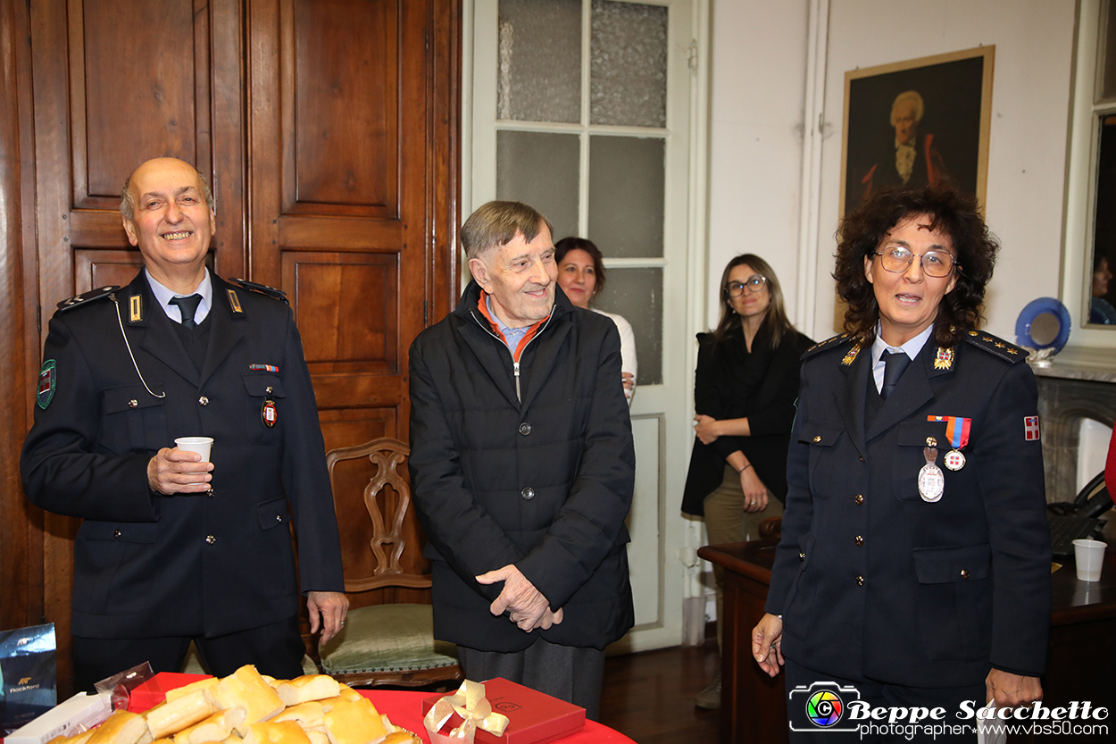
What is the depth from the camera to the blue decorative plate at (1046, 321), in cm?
331.4
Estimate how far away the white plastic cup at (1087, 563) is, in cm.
243.0
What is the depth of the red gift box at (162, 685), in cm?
144.8
